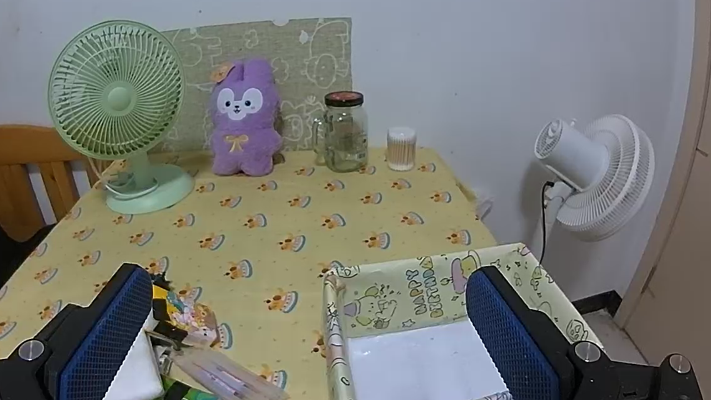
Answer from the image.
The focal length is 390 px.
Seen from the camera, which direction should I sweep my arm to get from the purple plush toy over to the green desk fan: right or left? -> Left.
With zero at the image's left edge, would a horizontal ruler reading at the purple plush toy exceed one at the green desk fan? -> Yes.
